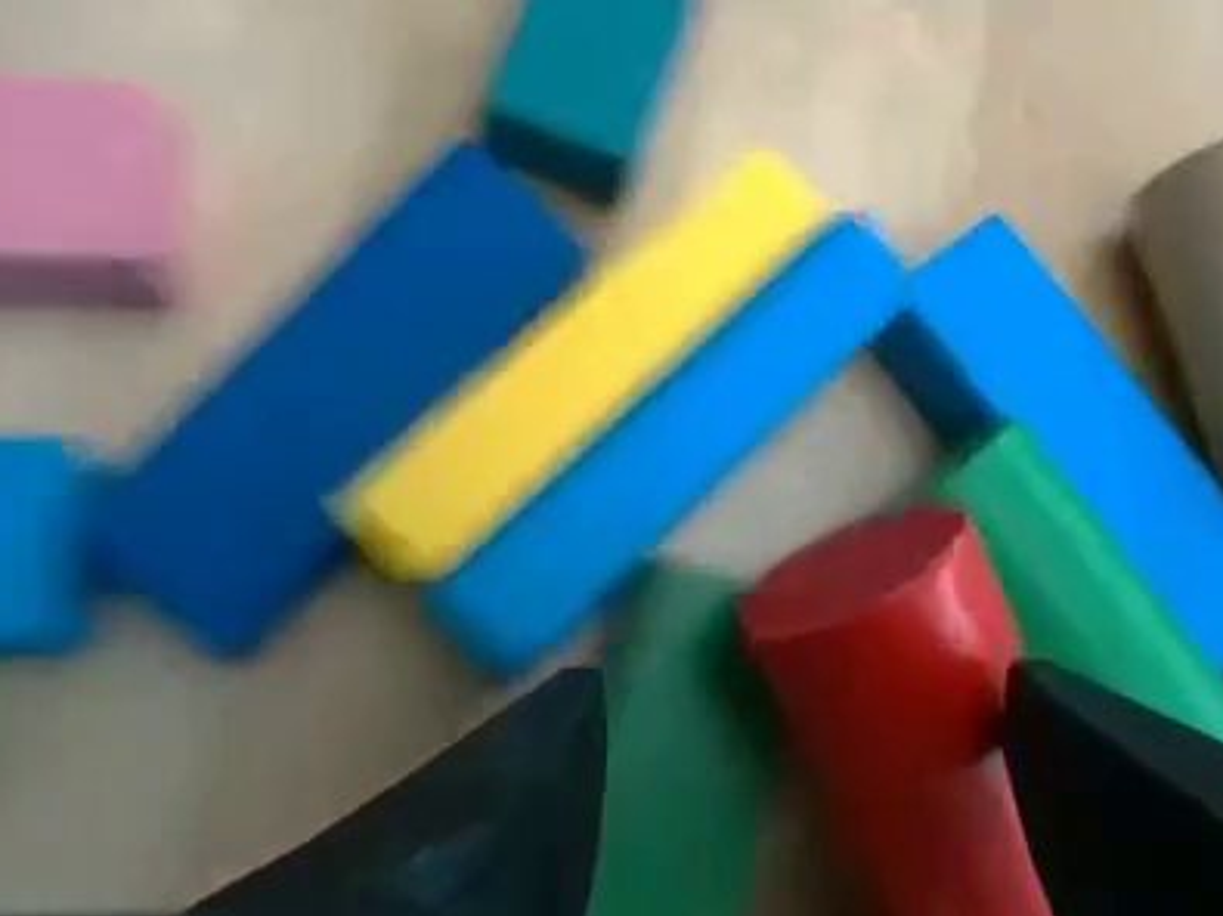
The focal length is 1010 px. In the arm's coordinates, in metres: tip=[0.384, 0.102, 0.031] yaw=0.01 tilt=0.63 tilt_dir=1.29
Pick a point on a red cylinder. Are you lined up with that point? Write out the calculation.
Red cylinder: pixel (874, 617)
Where the gripper would land, going straight down: (784, 733)
Error right in the image ≈ 0.006 m
Error up in the image ≈ 0.012 m
Image right, in the arm's axes = (cos(yaw), sin(yaw)) = (cos(0.01), sin(0.01)) = (1.000, 0.010)
Image up, in the arm's axes = (-sin(yaw), cos(yaw)) = (-0.010, 1.000)
Move = error right × image right + error up × image up = 0.006 × (1.000, 0.010) + 0.012 × (-0.010, 1.000) = (0.006, 0.012) m
Target = tip + move = (0.384, 0.102) + (0.006, 0.012) = (0.390, 0.114) m
Distance to move = √(0.006² + 0.012²) = 0.013 m
Lined up (within 0.02 m)? 0.013 < 0.02, so yes
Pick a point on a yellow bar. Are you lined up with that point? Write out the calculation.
Yellow bar: pixel (490, 447)
Where the gripper would land, going straight down: (784, 733)
Error right in the image ≈ -0.035 m
Error up in the image ≈ 0.034 m
Image right, in the arm's axes = (cos(yaw), sin(yaw)) = (cos(0.01), sin(0.01)) = (1.000, 0.010)
Image up, in the arm's axes = (-sin(yaw), cos(yaw)) = (-0.010, 1.000)
Move = error right × image right + error up × image up = -0.035 × (1.000, 0.010) + 0.034 × (-0.010, 1.000) = (-0.035, 0.034) m
Target = tip + move = (0.384, 0.102) + (-0.035, 0.034) = (0.349, 0.136) m
Distance to move = √((-0.035)² + 0.034²) = 0.049 m
Lined up (within 0.02 m)? 0.049 ≥ 0.02, so no
